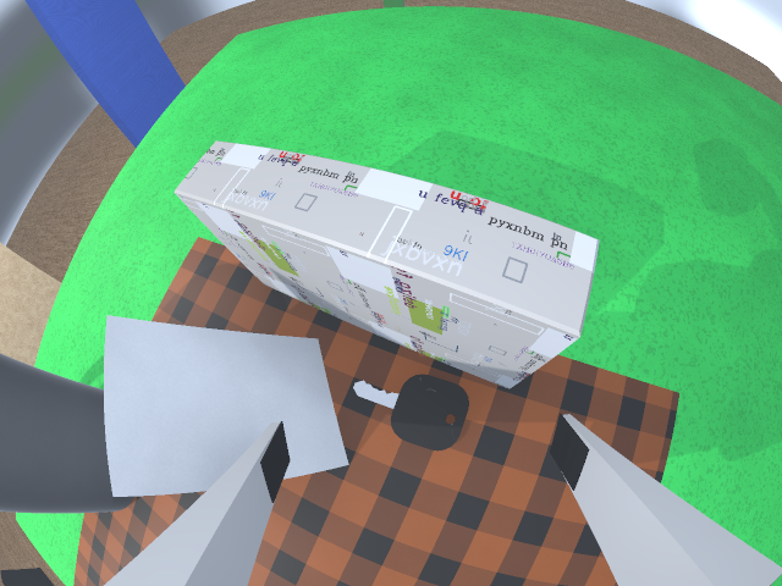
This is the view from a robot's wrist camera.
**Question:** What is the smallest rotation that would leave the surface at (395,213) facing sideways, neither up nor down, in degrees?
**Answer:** Approximately 90°

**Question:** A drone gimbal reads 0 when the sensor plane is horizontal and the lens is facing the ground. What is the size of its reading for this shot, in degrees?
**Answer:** Approximately 25°

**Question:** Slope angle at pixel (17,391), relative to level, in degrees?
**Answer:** Approximately 90°

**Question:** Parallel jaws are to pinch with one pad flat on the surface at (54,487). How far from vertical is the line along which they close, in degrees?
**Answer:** Approximately 90°

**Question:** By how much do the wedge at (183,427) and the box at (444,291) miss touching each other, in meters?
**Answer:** Approximately 0.012 m

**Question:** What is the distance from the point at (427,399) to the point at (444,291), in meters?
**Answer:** Approximately 0.070 m

